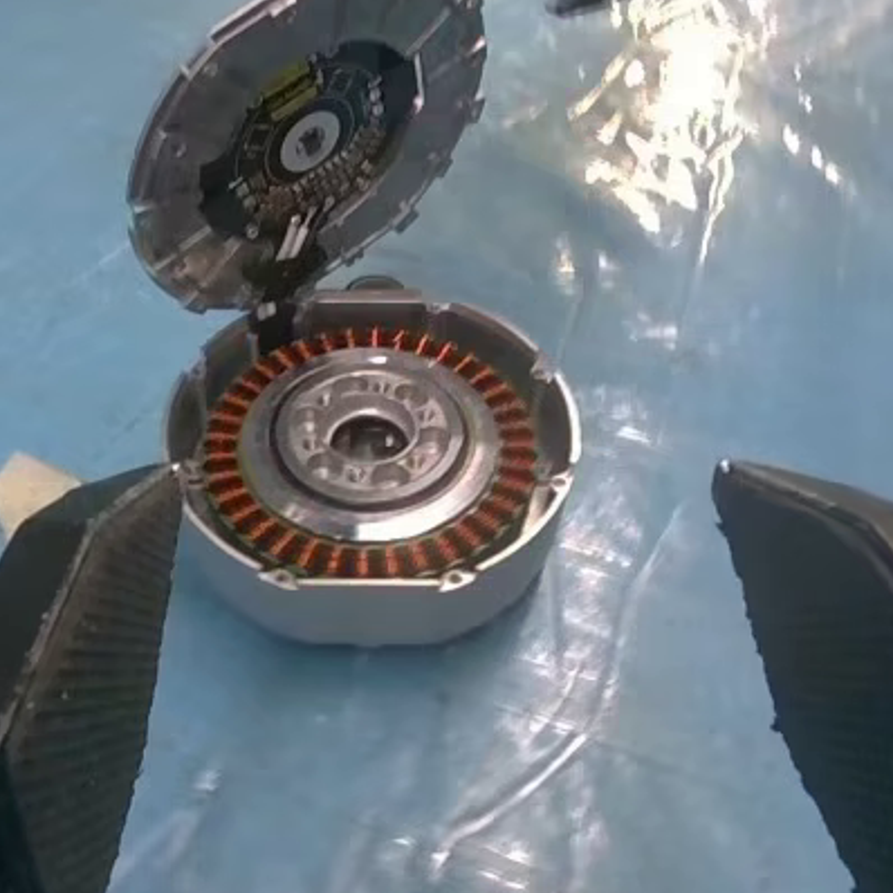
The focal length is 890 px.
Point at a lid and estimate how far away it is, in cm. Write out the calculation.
Pixel: (297, 140)
Opposite edges: (133, 239), (480, 17)
Size in pixels = √((480 − 133)² + (239 − 17)²) = 412 px
Real size ≈ 8.9 cm
Depth = focal length × real size / size in pixels = 890 × 8.9 / 412 = 19.2 cm
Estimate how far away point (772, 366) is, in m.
0.255
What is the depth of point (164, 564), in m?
0.097
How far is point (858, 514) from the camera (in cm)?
8.0
